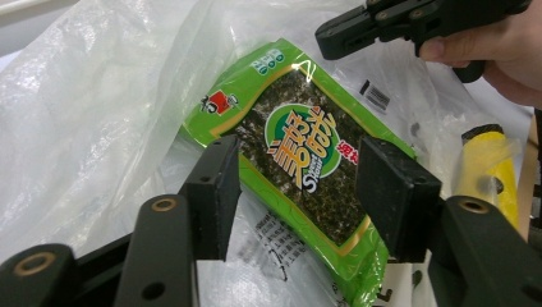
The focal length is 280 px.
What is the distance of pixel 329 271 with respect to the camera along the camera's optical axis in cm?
14.2

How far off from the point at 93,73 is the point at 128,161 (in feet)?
0.203

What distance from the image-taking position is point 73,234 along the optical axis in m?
0.127

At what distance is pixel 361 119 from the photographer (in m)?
0.190

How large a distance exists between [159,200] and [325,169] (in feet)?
0.359

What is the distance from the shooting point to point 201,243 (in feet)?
0.257

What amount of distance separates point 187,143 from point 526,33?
0.234 m

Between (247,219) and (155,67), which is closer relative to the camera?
(247,219)

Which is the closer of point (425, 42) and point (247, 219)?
point (247, 219)

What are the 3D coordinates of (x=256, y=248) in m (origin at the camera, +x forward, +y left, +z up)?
(0.148, 0.008, -0.051)

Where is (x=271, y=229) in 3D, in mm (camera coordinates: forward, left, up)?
(154, 0, -42)

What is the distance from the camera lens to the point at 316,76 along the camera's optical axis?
191 mm

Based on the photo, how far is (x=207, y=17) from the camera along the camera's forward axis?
21.2cm

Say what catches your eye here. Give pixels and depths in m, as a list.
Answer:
- packet (301, 147): 0.165 m

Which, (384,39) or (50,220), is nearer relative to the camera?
(50,220)

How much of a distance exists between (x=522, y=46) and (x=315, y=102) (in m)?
0.150

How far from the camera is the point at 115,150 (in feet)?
0.491

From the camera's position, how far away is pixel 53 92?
0.153 meters
